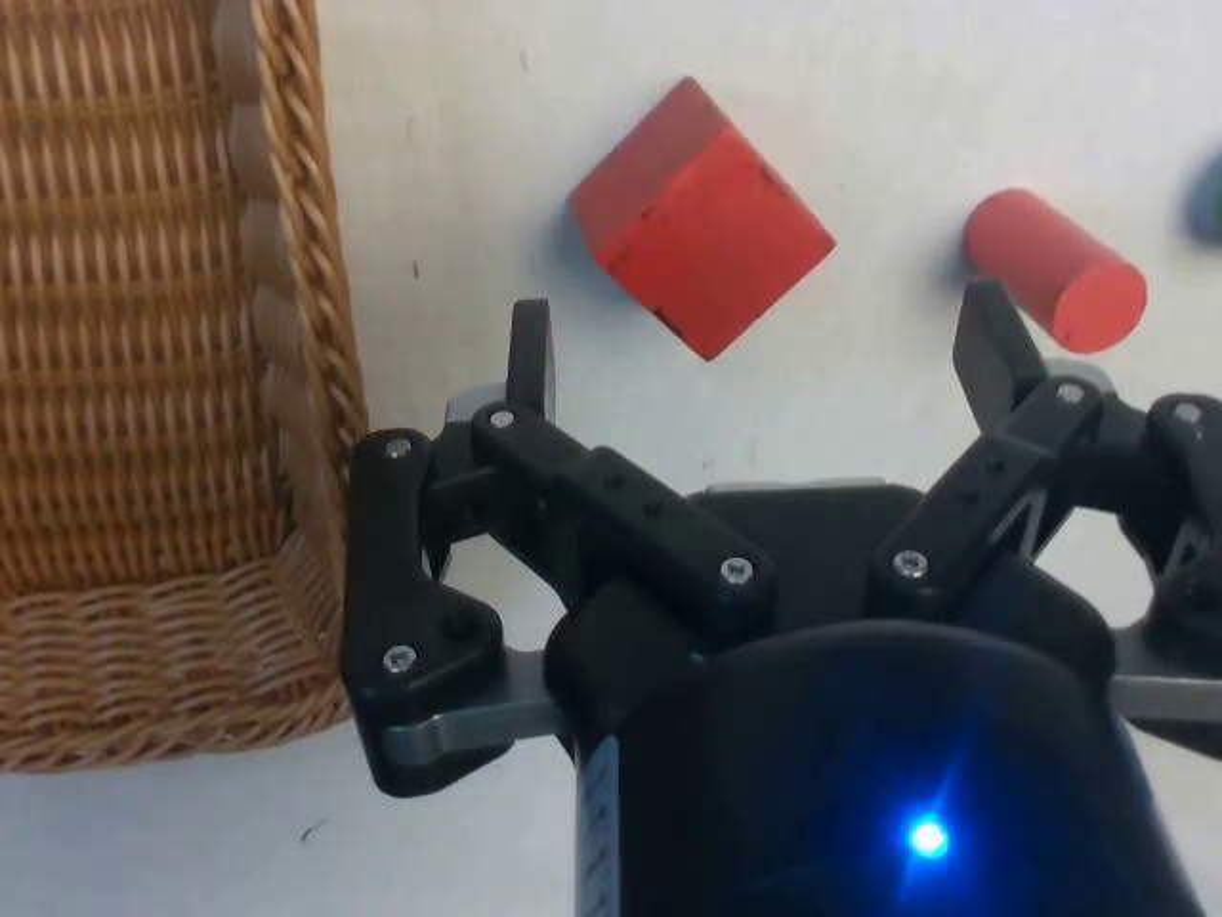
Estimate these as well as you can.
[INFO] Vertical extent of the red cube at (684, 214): 5.1 centimetres
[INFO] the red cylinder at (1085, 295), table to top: 6.1 centimetres
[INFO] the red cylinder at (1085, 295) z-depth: 32.7 centimetres
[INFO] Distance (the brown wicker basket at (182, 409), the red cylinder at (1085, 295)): 26.3 centimetres
